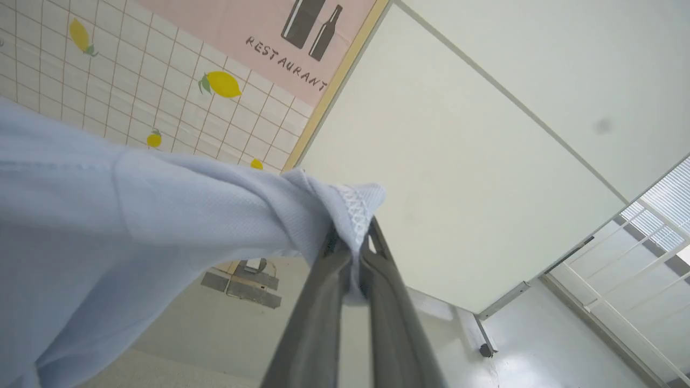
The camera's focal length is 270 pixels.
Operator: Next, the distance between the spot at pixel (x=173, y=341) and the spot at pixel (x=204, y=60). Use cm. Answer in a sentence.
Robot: The distance is about 63.8 cm.
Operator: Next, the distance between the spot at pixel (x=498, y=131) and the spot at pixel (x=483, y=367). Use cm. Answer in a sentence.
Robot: The distance is about 94.1 cm.
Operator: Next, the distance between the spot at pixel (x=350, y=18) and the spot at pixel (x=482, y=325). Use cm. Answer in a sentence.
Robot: The distance is about 133.1 cm.
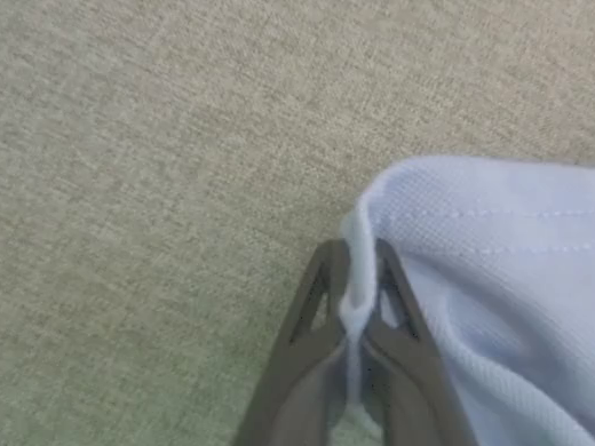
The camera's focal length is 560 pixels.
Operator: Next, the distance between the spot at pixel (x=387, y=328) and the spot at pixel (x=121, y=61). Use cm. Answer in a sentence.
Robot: The distance is about 8.2 cm.
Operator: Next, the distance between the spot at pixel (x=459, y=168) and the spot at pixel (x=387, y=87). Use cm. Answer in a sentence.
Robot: The distance is about 3.0 cm.
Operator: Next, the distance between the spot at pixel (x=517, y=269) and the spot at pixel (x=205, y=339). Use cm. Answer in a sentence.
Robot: The distance is about 6.6 cm.
